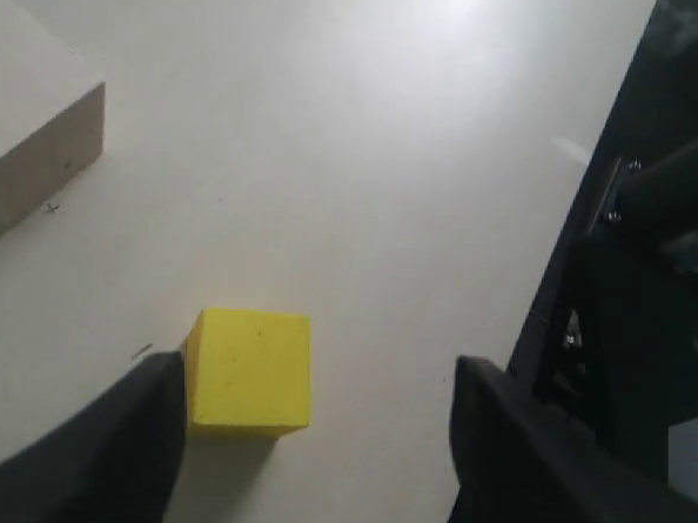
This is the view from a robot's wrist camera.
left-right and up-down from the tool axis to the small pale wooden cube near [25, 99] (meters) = left 0.15; up 0.04
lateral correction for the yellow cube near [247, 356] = left
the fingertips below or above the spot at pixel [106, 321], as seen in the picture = below
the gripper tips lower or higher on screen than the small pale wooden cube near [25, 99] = lower
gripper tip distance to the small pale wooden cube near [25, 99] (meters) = 0.26
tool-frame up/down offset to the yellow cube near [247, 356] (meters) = down 0.09
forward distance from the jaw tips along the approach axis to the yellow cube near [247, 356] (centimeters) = 16
